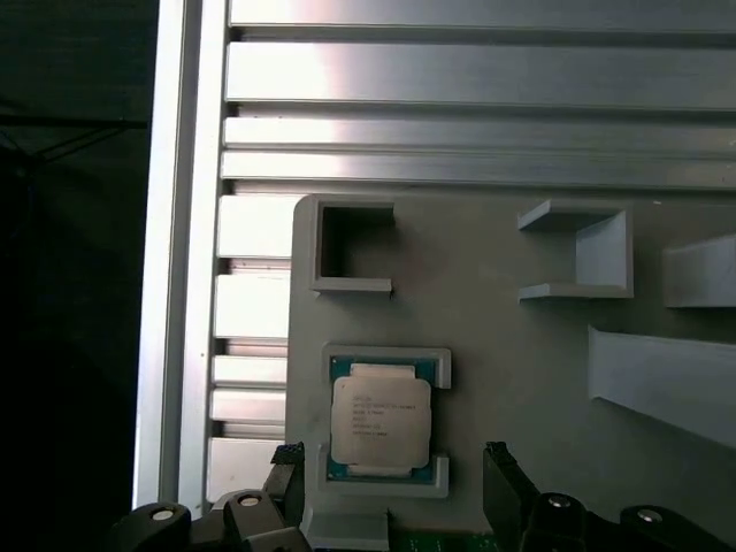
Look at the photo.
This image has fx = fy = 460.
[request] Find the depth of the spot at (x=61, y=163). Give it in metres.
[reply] I'd say 1.108 m.
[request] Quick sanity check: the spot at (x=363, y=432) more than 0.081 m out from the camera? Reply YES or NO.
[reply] YES
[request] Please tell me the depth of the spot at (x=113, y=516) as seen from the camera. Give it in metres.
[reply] That's 1.065 m.
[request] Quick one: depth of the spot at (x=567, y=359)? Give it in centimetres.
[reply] The camera is 21.3 cm from the spot at (x=567, y=359).
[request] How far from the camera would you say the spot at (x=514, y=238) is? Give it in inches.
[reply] The spot at (x=514, y=238) sits about 8.5 in away.
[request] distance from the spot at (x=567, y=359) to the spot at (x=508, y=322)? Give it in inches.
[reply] Close to 1.3 in.
